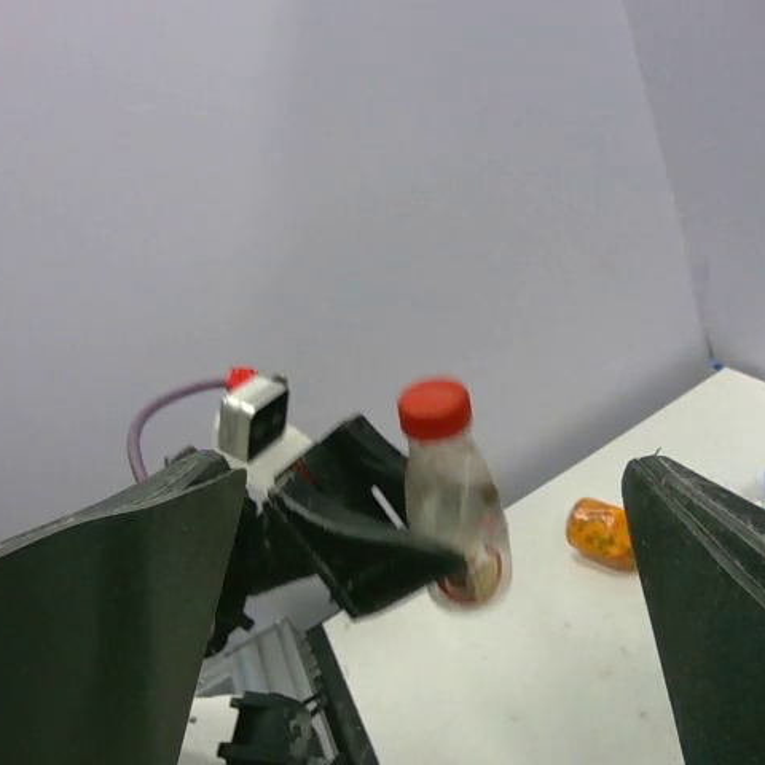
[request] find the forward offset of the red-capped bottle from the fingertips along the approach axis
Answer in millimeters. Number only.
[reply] 113
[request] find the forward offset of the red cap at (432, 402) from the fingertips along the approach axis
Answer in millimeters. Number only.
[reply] 150
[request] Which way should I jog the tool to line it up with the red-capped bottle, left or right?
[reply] right
